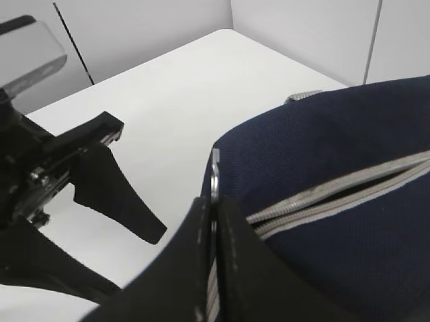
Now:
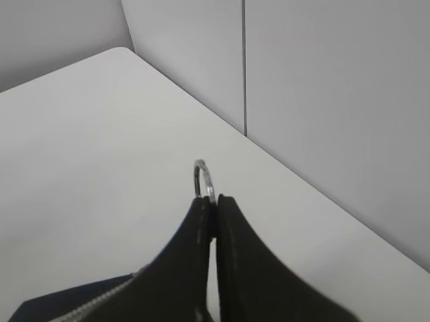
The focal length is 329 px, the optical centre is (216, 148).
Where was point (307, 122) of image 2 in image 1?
out of view
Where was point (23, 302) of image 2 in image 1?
hidden
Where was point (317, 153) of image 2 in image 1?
out of view
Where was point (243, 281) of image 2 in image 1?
on the gripper
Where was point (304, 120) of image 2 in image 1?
out of view
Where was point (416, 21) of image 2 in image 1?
out of view
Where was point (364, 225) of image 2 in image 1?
out of view
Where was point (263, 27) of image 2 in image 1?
out of view
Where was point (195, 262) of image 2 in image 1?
on the gripper
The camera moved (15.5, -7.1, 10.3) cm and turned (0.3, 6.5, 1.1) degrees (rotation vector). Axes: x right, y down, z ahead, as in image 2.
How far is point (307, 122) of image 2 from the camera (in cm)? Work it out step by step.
In image 1: out of view, so can't triangulate
Depth by eye ≈ 38.0 cm
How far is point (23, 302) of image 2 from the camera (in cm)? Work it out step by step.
In image 1: hidden, so can't triangulate
Depth by eye ≈ 34.4 cm
